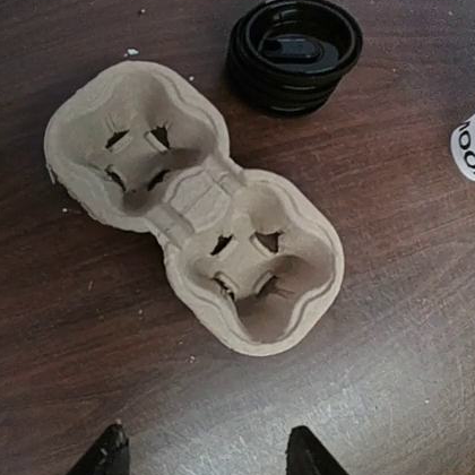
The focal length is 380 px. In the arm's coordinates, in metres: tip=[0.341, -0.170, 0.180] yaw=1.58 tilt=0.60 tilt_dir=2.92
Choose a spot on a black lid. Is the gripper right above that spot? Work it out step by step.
Black lid: pixel (293, 46)
Where the gripper would land: (170, 360)
Gap right in the picture ≈ 0.081 m
Gap up in the picture ≈ 0.224 m
Picture right, in the arm's axes = (cos(yaw), sin(yaw)) = (cos(1.58), sin(1.58)) = (-0.009, 1.000)
Picture up, in the arm's axes = (-sin(yaw), cos(yaw)) = (-1.000, -0.009)
Move = gap right × picture right + gap up × picture up = 0.081 × (-0.009, 1.000) + 0.224 × (-1.000, -0.009) = (-0.225, 0.079) m
Goal = tip + move = (0.341, -0.170) + (-0.225, 0.079) = (0.116, -0.091) m
Length of the move = √((-0.225)² + 0.079²) = 0.238 m
Lined up (within 0.02 m)? 0.238 ≥ 0.02, so no
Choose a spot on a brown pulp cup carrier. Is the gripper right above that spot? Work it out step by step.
Brown pulp cup carrier: pixel (138, 145)
Where the gripper would land: (170, 360)
Gap right in the picture ≈ -0.027 m
Gap up in the picture ≈ 0.154 m
Picture right, in the arm's axes = (cos(yaw), sin(yaw)) = (cos(1.58), sin(1.58)) = (-0.009, 1.000)
Picture up, in the arm's axes = (-sin(yaw), cos(yaw)) = (-1.000, -0.009)
Move = gap right × picture right + gap up × picture up = -0.027 × (-0.009, 1.000) + 0.154 × (-1.000, -0.009) = (-0.154, -0.028) m
Goal = tip + move = (0.341, -0.170) + (-0.154, -0.028) = (0.187, -0.198) m
Length of the move = √((-0.154)² + (-0.028)²) = 0.157 m
Lined up (within 0.02 m)? 0.157 ≥ 0.02, so no
